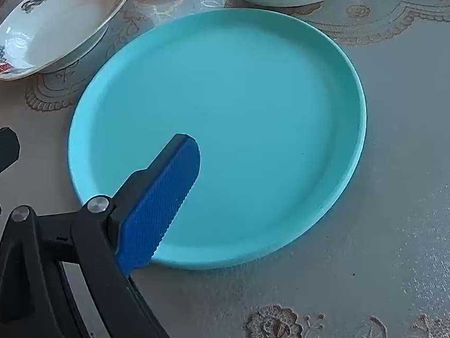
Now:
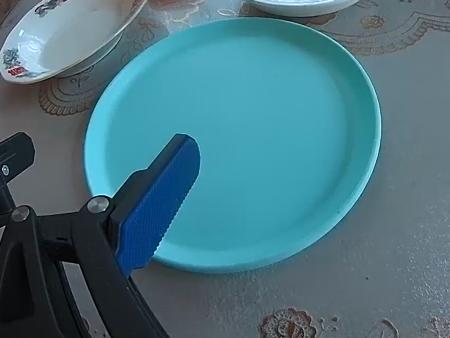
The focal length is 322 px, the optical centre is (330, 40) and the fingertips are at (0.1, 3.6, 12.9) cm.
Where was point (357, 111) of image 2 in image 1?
[342, 104]
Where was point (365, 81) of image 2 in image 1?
[350, 72]
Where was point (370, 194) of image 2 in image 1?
[355, 188]
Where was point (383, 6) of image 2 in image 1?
out of view
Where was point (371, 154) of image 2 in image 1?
[356, 147]
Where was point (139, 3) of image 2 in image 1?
out of view
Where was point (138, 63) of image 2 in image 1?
[121, 56]
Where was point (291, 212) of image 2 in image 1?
[274, 207]
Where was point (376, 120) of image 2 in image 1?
[362, 112]
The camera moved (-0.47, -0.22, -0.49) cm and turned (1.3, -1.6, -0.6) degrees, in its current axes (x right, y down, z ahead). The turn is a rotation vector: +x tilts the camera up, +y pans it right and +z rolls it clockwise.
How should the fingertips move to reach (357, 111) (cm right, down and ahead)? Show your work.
Same point in image 1: (342, 104)
Lens distortion: small
Without the rotation = (342, 104) rotated by (-1.3, 1.6, 0.6) degrees = (350, 112)
Shift in x = 350 - 357 = -7 px, too small to triangulate
Estimated depth: about 20.2 cm
Right of the camera = (x - centre x) * depth / focal length = (357 - 330) * 20.2 / 322 = 1.7 cm
Down from the camera = (y - centre y) * depth / focal length = (111 - 40) * 20.2 / 322 = 4.5 cm
From the fingertips = (right, down, depth) - fingertips = (1.7, 4.5, 20.2) - (0.1, 3.6, 12.9) = (1.6, 0.9, 7.3) cm
Between the fingers? no
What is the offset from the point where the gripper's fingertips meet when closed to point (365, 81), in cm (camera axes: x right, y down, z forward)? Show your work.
Same point in image 1: (350, 72)
Lens distortion: small
Without the rotation = (350, 72) rotated by (-1.3, 1.6, 0.6) degrees = (359, 80)
Shift in x = 359 - 365 = -6 px, too small to triangulate
Estimated depth: about 21.3 cm
Right of the camera = (x - centre x) * depth / focal length = (365 - 330) * 21.3 / 322 = 2.3 cm
Down from the camera = (y - centre y) * depth / focal length = (81 - 40) * 21.3 / 322 = 2.7 cm
From the fingertips = (right, down, depth) - fingertips = (2.3, 2.7, 21.3) - (0.1, 3.6, 12.9) = (2.2, -0.9, 8.4) cm
Between the fingers? no
